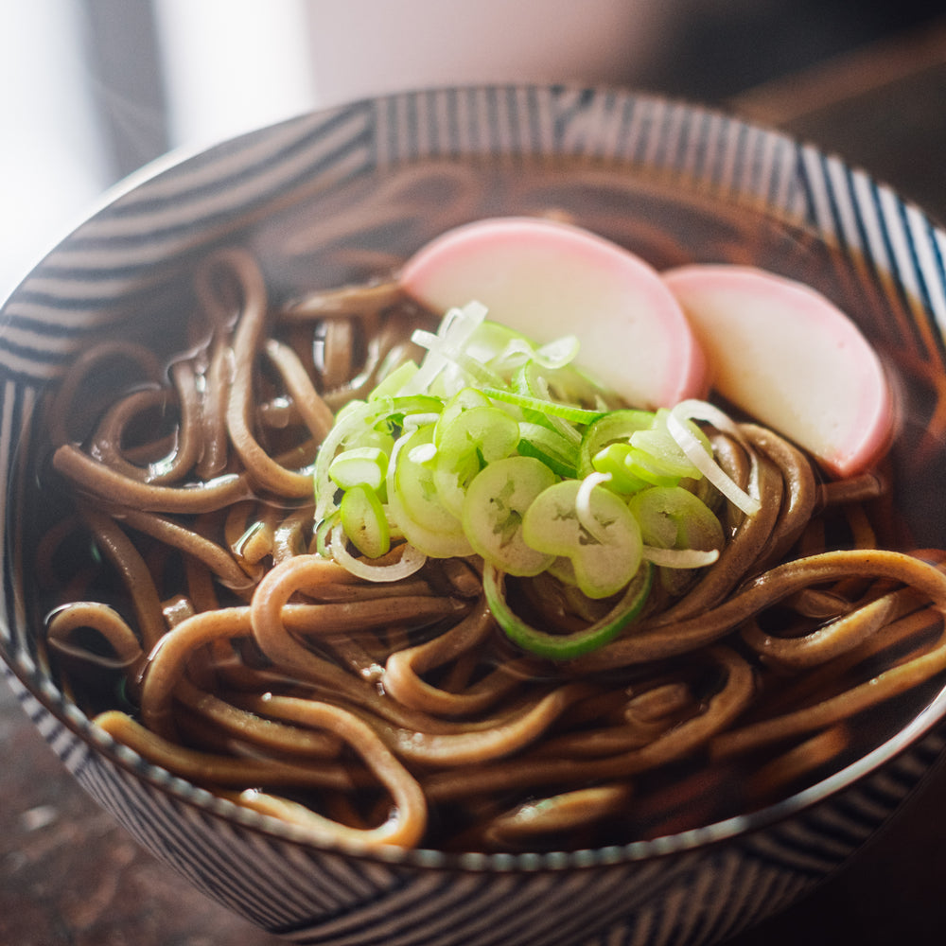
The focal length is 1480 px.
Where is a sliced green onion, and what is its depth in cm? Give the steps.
Position in the image: (566, 639)
Opposite edges: (498, 622), (639, 613)
Apparent span = sqrt((639 - 498)^2 + (622 - 613)^2) = 141 px
Actual span ≈ 2.2 cm
Depth = focal length * actual span / apparent span = 1480 * 2.2 / 141 = 23.1 cm
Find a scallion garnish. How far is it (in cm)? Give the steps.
Position in the image: (519, 477)
Opposite edges: (326, 439), (750, 511)
Apparent span = sqrt((750 - 326)^2 + (511 - 439)^2) = 430 px
Actual span ≈ 6.9 cm
Depth = focal length * actual span / apparent span = 1480 * 6.9 / 430 = 23.7 cm
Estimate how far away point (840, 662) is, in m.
0.24
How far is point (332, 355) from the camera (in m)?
0.28
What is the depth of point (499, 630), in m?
0.24
